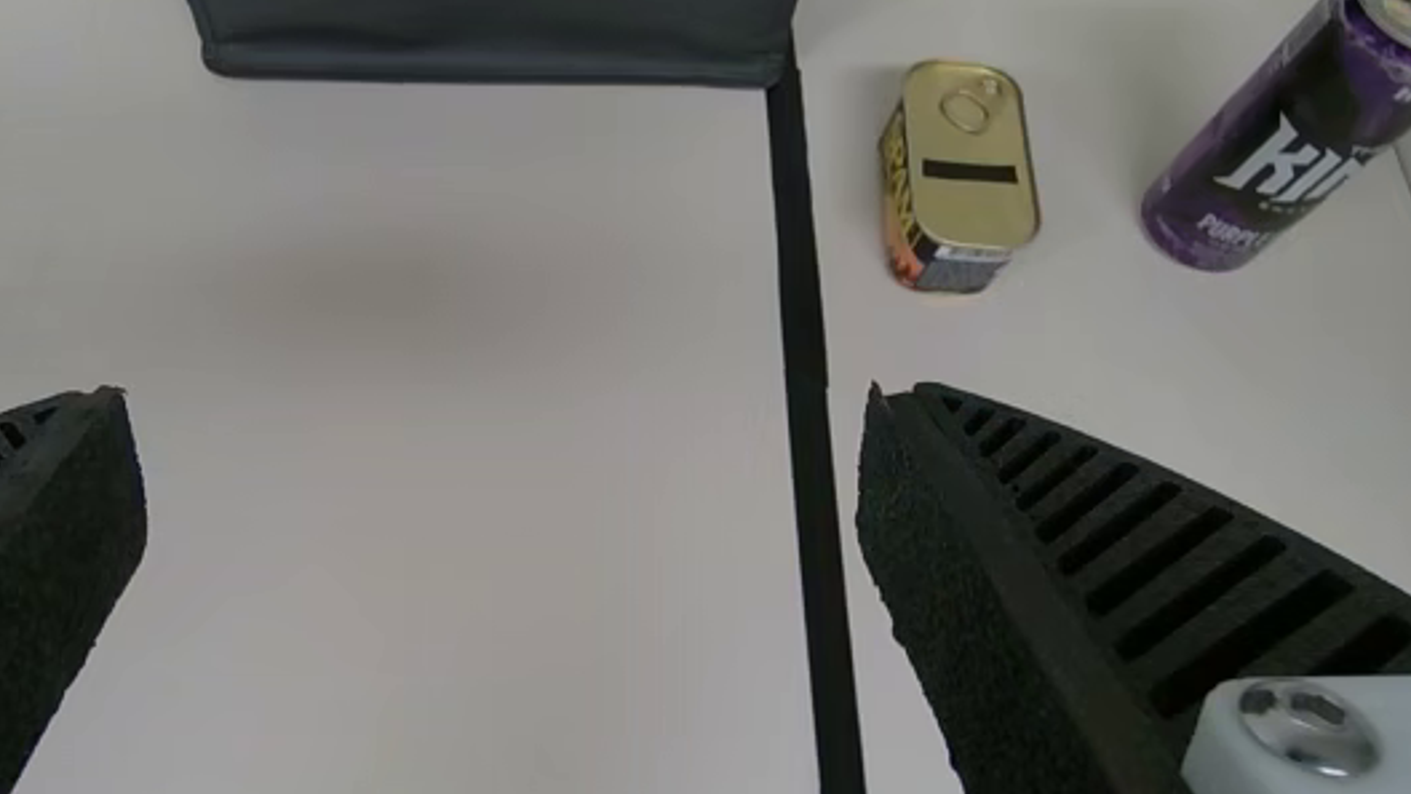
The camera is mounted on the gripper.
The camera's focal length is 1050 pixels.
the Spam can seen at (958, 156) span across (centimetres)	6.4
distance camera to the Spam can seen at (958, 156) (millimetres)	473
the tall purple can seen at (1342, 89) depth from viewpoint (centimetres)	39.0
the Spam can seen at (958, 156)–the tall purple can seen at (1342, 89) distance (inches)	5.6
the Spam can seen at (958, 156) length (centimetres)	11.0
